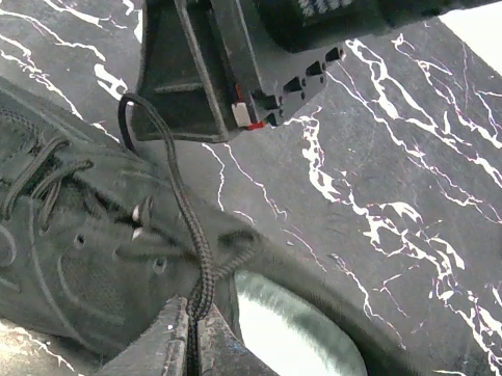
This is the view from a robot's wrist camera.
(1) How far do the arm's fingertips sit from the shoe? Give it in inches. Format: JSON
Solution: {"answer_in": 2.5}
